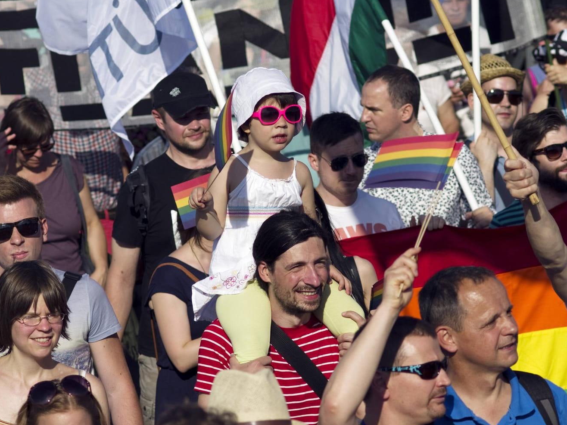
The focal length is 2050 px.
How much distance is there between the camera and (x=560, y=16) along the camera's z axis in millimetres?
15817

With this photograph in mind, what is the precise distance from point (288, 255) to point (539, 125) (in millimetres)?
3631

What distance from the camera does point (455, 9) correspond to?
1525 cm

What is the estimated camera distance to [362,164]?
10.9 metres

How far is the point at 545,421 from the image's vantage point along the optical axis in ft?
24.3

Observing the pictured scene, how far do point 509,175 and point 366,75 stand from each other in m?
6.21

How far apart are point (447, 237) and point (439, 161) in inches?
20.8

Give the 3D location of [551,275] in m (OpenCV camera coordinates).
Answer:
(1.04, 0.25, 7.99)

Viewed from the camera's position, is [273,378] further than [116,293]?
No

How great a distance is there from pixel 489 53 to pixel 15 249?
248 inches

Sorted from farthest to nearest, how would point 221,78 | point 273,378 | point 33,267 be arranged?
point 221,78, point 33,267, point 273,378

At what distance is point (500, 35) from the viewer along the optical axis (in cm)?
1495

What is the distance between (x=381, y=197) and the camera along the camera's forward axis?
39.9 feet

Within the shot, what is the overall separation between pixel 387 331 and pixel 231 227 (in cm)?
315

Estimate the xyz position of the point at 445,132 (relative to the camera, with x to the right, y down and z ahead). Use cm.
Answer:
(126, -62, 1602)

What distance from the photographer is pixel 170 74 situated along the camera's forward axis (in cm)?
1286

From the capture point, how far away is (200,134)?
1182 centimetres

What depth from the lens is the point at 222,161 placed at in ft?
33.4

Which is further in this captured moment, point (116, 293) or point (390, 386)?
point (116, 293)

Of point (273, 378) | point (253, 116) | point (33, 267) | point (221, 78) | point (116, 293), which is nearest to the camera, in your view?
point (273, 378)

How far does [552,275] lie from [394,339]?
49.2 inches

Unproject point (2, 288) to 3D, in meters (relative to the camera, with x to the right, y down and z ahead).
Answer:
(-1.10, 0.30, 8.02)
